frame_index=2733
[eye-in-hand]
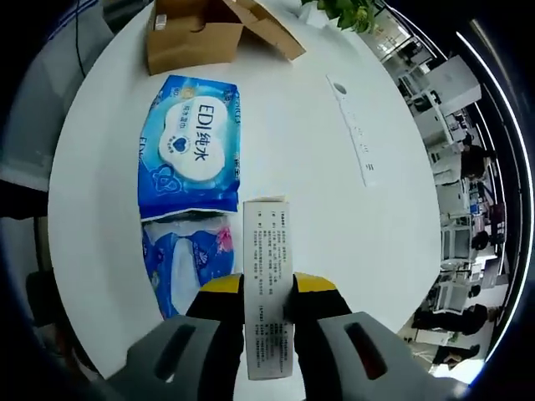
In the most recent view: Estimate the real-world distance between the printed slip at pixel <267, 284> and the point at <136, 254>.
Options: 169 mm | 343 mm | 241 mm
169 mm
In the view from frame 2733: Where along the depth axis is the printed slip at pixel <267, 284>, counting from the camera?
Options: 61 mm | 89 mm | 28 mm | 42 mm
89 mm
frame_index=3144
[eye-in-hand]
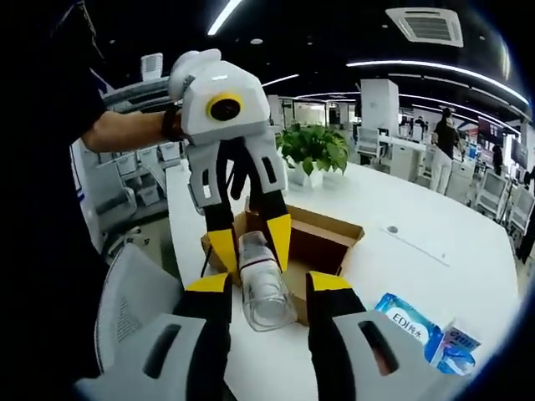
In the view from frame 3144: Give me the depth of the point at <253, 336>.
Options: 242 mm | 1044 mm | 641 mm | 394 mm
242 mm
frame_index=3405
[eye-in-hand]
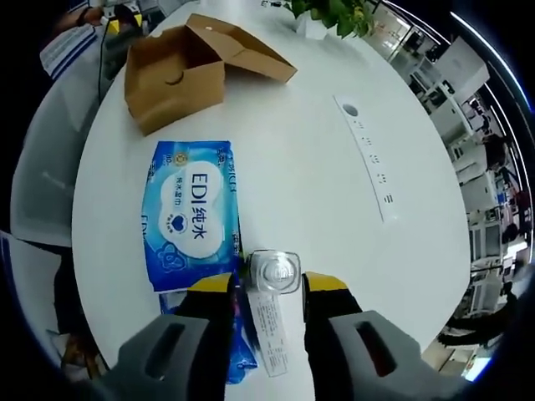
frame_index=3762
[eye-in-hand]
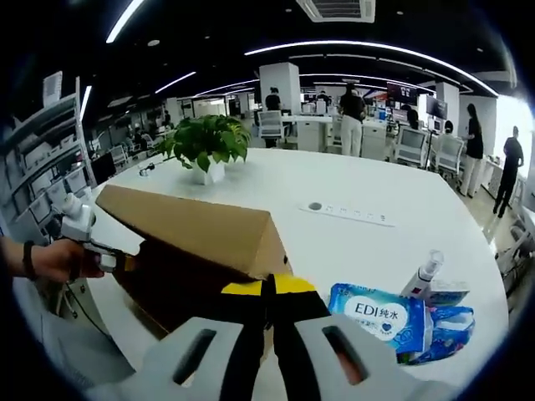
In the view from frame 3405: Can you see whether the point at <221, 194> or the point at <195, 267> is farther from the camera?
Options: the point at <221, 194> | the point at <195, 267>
the point at <221, 194>
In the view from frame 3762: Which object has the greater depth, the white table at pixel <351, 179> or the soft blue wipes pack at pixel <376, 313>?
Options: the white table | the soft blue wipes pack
the white table
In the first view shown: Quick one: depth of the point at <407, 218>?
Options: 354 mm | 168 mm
354 mm
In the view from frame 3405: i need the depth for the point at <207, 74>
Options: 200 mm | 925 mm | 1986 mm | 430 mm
200 mm
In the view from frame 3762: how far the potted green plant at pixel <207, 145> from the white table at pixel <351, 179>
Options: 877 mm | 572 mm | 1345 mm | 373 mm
572 mm
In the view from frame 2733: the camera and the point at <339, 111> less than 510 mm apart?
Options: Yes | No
Yes
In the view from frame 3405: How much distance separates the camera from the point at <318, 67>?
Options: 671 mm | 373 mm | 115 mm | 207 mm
373 mm
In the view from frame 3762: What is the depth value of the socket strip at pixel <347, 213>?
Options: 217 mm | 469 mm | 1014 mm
469 mm
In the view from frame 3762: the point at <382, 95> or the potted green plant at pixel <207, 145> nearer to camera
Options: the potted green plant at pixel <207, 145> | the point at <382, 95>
the potted green plant at pixel <207, 145>
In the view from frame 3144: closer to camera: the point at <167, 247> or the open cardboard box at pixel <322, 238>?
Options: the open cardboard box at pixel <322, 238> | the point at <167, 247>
the open cardboard box at pixel <322, 238>
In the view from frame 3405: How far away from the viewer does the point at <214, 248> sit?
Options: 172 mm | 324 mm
172 mm
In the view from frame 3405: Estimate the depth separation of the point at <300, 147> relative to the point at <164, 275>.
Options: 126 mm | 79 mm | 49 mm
126 mm
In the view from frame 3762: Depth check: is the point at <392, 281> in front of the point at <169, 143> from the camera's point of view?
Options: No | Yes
Yes
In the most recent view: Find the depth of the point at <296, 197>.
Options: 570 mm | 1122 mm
570 mm
